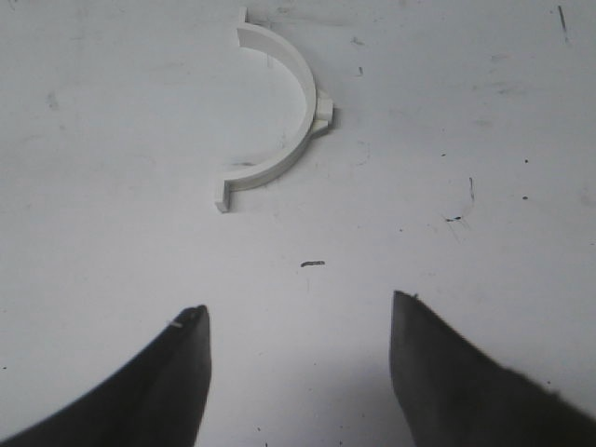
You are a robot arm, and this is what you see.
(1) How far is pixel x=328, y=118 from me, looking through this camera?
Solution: Roughly 0.318 meters
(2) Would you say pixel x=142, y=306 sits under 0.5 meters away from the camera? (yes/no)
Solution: Yes
